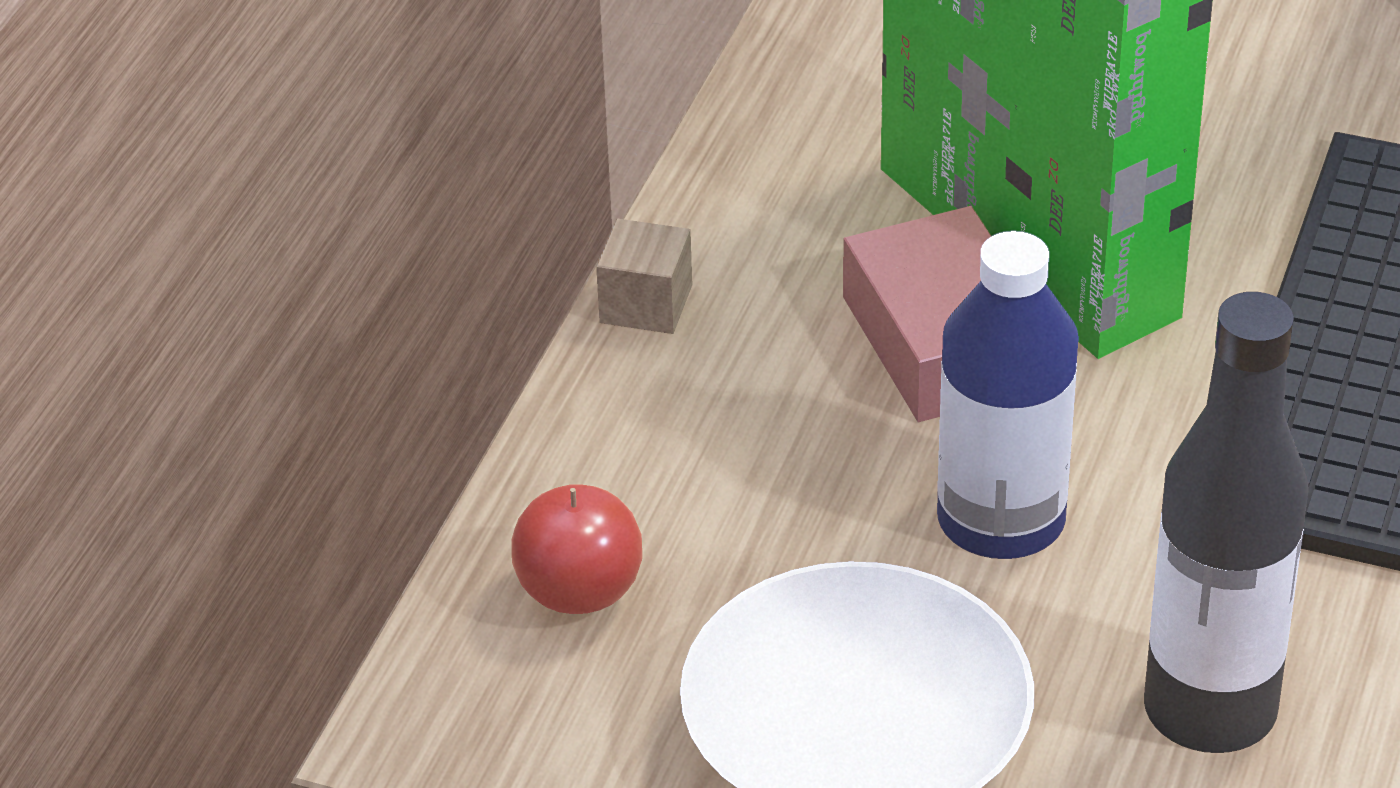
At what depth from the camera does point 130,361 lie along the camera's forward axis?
5.501 feet

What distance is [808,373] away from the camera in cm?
169.2

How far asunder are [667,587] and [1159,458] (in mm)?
250

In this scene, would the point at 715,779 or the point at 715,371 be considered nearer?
the point at 715,779

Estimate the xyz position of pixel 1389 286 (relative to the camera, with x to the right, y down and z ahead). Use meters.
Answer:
(0.346, -0.054, 1.704)

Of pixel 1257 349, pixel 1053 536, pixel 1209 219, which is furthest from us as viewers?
pixel 1209 219

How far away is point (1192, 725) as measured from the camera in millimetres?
1494

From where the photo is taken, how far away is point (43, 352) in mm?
1585

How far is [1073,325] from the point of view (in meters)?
1.539

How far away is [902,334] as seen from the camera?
1651 mm

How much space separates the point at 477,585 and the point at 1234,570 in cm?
36.7

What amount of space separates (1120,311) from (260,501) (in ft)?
1.639

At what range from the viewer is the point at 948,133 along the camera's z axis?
1.731 metres

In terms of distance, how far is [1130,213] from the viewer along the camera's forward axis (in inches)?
64.55

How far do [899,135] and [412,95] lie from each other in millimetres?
327

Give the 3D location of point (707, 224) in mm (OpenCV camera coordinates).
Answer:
(4, -89, 1779)

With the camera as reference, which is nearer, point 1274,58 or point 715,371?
point 715,371
